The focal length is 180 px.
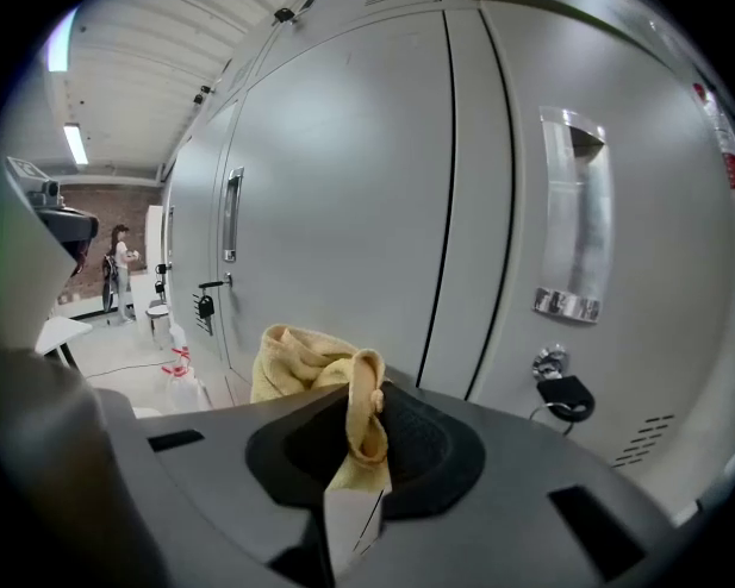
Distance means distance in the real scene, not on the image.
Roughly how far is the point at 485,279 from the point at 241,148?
10.81 inches

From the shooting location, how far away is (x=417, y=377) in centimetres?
10.3

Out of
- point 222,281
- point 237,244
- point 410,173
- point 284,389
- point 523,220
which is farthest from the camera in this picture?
point 222,281

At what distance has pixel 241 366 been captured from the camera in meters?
0.20

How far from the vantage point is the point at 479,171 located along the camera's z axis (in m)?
0.07

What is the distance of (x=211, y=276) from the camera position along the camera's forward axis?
0.682ft

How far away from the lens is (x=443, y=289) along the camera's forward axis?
3.52 inches

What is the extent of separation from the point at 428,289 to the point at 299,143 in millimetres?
150

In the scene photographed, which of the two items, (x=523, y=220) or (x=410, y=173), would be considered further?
(x=410, y=173)

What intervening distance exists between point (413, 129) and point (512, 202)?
6.8 cm

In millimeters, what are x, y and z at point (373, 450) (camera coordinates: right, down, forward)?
(4, 98, 91)

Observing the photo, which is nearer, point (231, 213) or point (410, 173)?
point (410, 173)

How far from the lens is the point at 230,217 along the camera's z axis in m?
0.17

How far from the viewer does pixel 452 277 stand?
0.285ft

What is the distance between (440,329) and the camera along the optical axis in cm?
9.3

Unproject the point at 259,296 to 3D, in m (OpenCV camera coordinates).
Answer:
(-0.105, 0.003, 0.160)

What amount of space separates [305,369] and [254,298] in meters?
0.10

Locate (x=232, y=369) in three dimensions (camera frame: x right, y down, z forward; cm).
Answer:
(-20.2, 11.3, 22.1)

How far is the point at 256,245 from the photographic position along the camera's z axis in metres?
0.15

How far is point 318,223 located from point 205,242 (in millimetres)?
226

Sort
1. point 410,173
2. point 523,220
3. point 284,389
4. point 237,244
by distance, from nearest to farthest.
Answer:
point 523,220 → point 410,173 → point 284,389 → point 237,244

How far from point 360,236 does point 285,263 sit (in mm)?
70

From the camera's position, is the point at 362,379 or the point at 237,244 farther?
the point at 237,244
